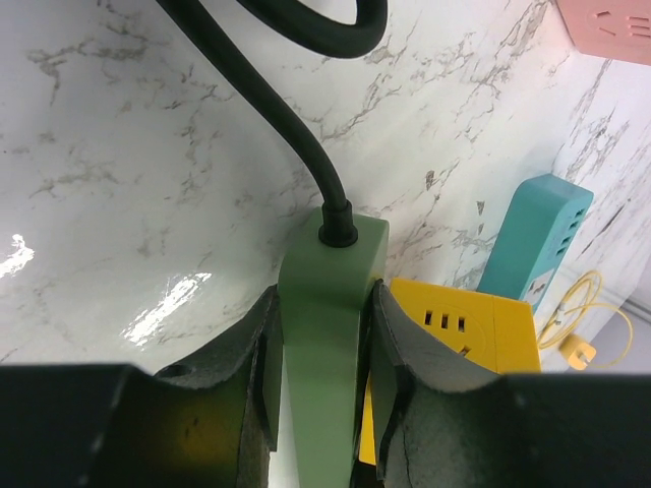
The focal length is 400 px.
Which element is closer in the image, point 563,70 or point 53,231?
point 53,231

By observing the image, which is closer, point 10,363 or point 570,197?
point 10,363

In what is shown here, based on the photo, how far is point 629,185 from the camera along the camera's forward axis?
1.369 ft

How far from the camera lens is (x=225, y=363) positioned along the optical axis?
80 mm

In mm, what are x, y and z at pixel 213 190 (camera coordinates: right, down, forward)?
(-38, -17, 127)

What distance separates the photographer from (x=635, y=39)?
17.8 cm

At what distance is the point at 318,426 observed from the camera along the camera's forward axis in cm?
16.9

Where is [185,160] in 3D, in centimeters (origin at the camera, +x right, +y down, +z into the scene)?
(-4.3, -2.5, 11.7)

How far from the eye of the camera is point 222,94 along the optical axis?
114 mm

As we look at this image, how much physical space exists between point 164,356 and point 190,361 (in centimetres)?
7.7

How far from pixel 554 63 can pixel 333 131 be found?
0.148 m

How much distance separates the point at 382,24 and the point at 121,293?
0.360 ft

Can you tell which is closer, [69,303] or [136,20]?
[136,20]

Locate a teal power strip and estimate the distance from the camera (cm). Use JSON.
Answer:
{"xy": [539, 234], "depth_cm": 25.3}

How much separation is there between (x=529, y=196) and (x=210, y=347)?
23.1 cm

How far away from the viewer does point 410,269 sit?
0.227m

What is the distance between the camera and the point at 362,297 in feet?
0.428

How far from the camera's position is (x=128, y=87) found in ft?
0.325
